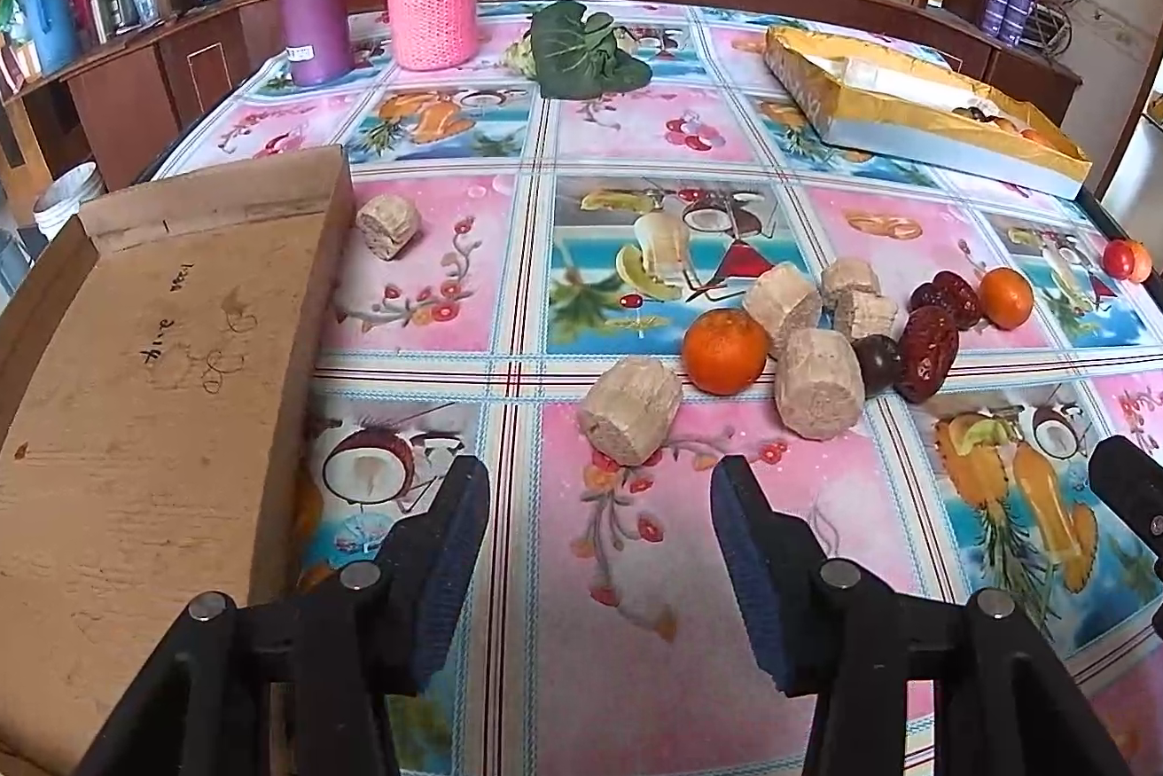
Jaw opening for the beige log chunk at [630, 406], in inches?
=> 1.1 in.
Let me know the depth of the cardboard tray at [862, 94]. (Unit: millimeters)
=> 312 mm.
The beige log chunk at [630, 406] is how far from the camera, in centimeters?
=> 16.4 cm.
